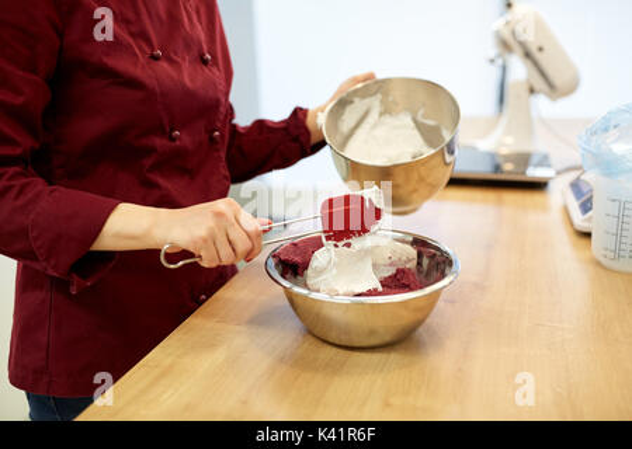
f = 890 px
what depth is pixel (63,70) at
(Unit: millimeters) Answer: 1124 mm.
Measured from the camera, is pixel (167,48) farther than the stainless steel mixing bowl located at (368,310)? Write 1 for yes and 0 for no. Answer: 1
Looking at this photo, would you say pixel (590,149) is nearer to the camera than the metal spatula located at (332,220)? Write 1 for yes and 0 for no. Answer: 0
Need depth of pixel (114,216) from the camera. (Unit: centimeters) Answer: 106.3 cm.
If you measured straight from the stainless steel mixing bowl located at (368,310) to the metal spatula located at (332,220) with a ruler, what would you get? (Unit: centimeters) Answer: Straight line: 13.3 cm.
